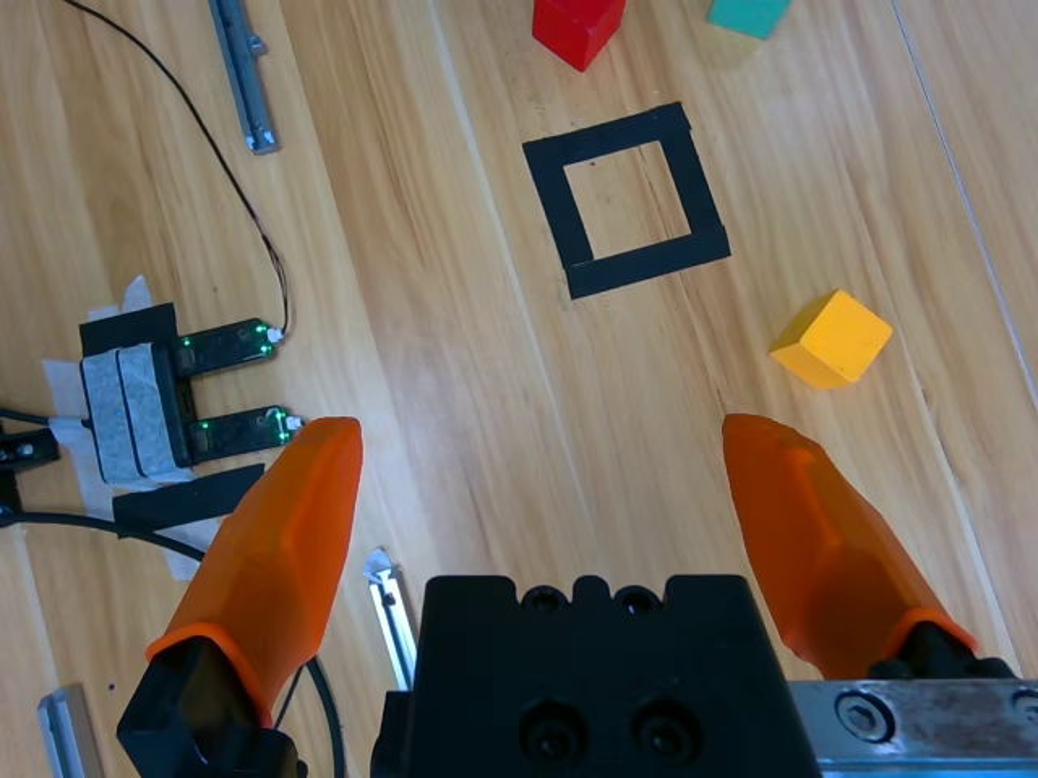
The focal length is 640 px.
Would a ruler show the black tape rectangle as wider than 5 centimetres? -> yes
